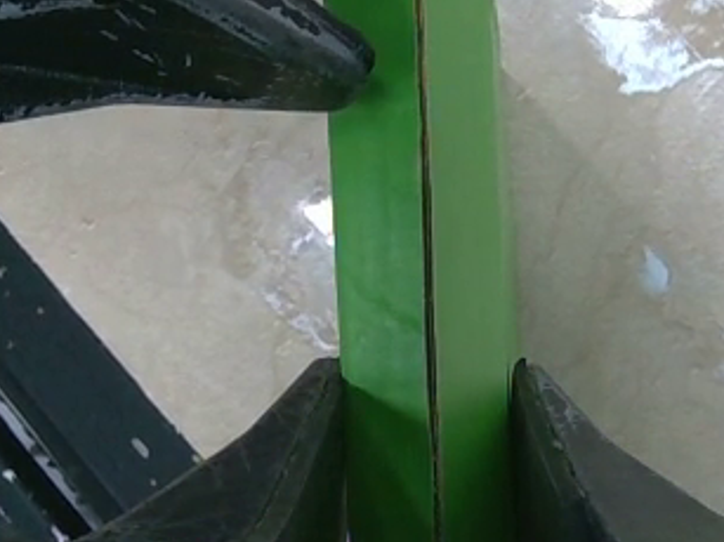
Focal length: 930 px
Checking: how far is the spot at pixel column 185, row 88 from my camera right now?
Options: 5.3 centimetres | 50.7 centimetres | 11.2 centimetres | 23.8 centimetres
11.2 centimetres

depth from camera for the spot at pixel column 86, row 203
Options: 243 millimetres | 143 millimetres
243 millimetres

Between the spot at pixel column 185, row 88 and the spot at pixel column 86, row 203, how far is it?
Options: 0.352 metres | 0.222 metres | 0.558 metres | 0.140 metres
0.140 metres

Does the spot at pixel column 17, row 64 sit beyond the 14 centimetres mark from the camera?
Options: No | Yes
No

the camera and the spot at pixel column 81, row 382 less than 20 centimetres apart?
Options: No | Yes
No

